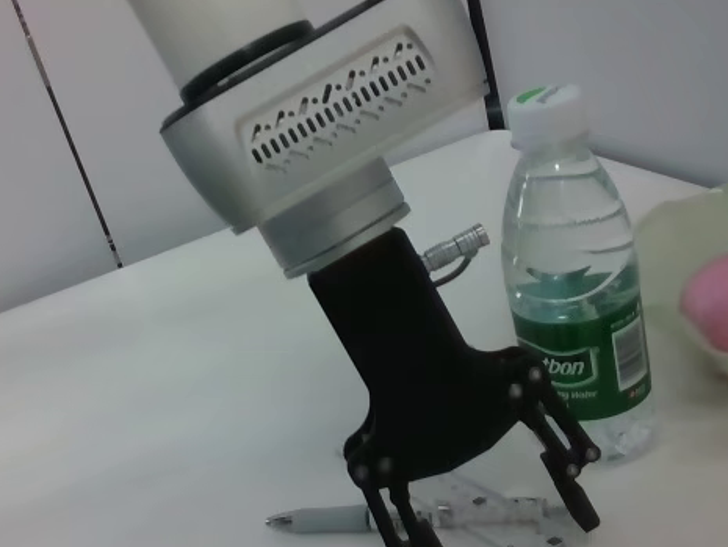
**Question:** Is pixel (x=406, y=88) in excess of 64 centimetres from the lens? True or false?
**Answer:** False

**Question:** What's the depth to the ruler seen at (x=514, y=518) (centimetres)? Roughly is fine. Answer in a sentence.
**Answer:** The distance from the camera to the ruler seen at (x=514, y=518) is 43 centimetres.

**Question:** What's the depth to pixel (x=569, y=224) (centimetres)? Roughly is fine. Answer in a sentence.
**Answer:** Pixel (x=569, y=224) sits 42 centimetres from the camera.

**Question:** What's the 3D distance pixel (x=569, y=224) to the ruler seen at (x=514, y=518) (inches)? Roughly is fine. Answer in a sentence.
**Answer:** The 3D distance between pixel (x=569, y=224) and the ruler seen at (x=514, y=518) comes to 5 inches.

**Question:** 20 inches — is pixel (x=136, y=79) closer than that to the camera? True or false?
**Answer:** False

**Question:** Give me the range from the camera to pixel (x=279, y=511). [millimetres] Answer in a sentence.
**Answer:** The range from the camera to pixel (x=279, y=511) is 488 millimetres.

